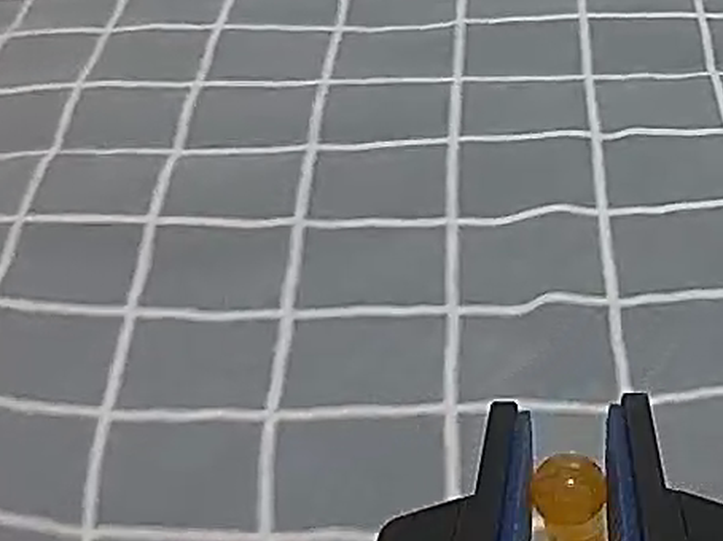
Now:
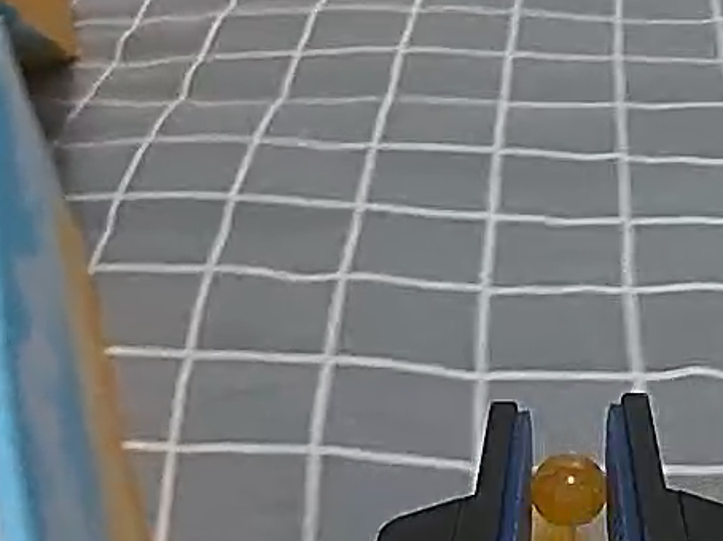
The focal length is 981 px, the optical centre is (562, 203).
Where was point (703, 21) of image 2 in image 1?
[441, 24]
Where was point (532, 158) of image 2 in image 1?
[191, 229]
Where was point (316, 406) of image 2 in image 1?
out of view
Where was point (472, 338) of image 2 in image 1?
[81, 483]
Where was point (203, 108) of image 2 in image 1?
out of view
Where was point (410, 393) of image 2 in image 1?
out of view
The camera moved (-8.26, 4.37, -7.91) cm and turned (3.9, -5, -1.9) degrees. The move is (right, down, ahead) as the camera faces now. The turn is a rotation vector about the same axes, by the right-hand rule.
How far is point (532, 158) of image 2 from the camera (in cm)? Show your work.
Match in image 1: (191, 229)
Lens distortion: too large to triangulate
Depth ~ 39.1 cm
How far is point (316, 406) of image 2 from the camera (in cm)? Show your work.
Match in image 1: out of view, so can't triangulate
Depth ~ 29.5 cm
